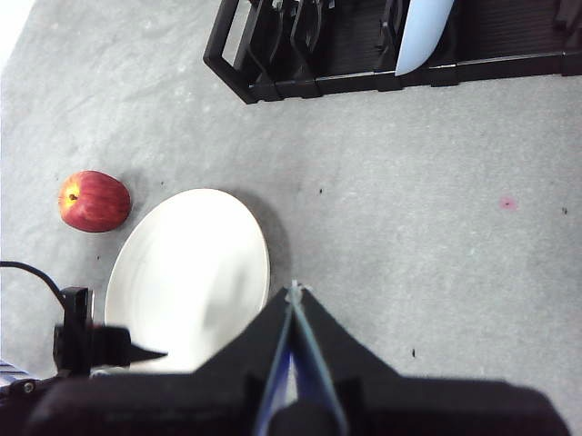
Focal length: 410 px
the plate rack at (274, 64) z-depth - 17.2 inches
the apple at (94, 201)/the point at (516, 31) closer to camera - the point at (516, 31)
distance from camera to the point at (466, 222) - 12.6 inches
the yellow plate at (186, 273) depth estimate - 17.1 inches
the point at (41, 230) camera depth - 22.7 inches
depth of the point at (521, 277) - 11.5 inches
